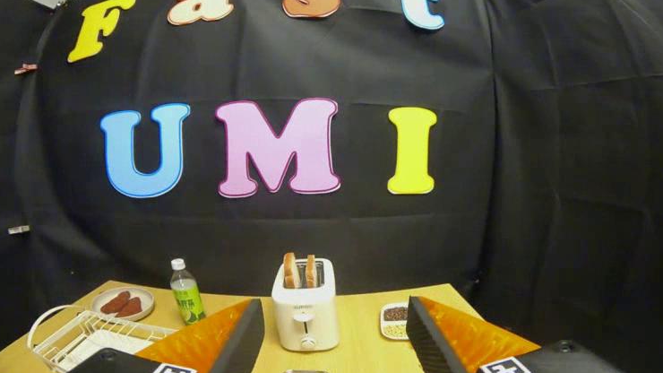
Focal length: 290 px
Give me the depth of point [290, 230]. [millimeters]

837 millimetres

Between point [347, 311] and point [349, 274], which is further from where the shot was taken?

point [349, 274]

What distance separates point [432, 52] from the camera, in millimeters?

844 millimetres

Tell me the distance from the viewpoint to point [190, 12]. [millimeters]

730 millimetres

